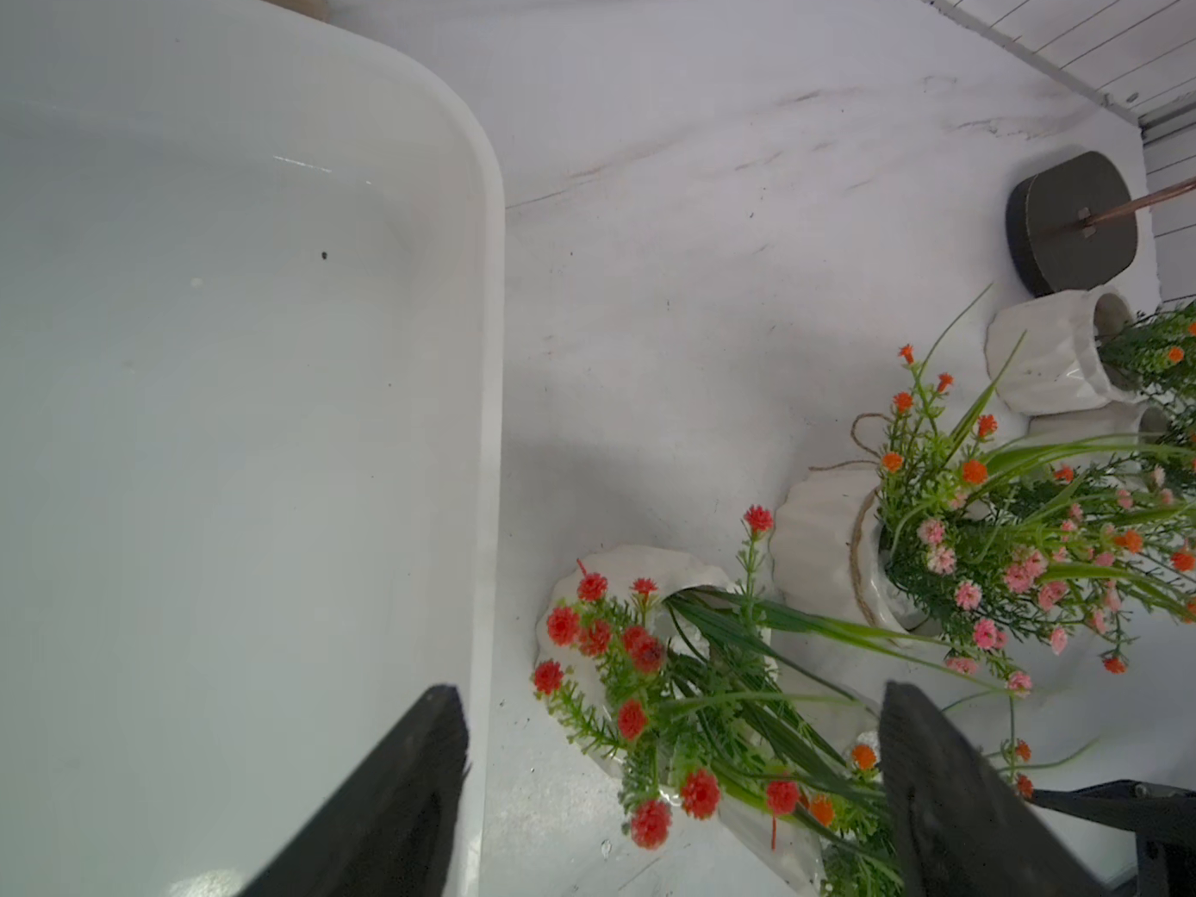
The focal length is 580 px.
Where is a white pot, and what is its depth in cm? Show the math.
Location: (1054, 377)
Edge pixels: (1054, 294), (1068, 411)
Span in pixels = √((1068 − 1054)² + (411 − 294)²) = 118 px
Actual span ≈ 8.7 cm
Depth = focal length × actual span / span in pixels = 580 × 8.7 / 118 = 42.8 cm
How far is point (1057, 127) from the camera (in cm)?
61.8
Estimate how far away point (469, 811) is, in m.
0.193
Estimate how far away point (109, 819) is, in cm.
20.2
